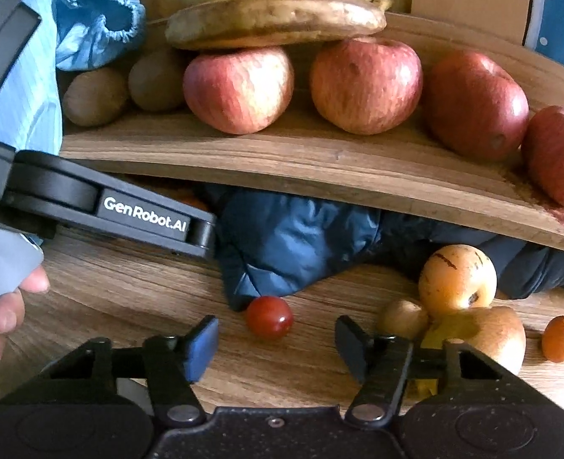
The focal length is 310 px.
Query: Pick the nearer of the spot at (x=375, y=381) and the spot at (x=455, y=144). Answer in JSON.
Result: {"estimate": "spot at (x=375, y=381)"}
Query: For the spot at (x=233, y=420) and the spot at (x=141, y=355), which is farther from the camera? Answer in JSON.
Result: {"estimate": "spot at (x=141, y=355)"}
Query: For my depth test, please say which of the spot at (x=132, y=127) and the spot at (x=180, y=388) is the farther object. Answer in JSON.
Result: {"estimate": "spot at (x=132, y=127)"}
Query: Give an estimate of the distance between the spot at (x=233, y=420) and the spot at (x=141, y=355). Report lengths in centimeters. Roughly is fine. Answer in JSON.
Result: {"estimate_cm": 4}
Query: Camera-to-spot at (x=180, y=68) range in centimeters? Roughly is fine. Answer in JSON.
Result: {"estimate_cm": 19}
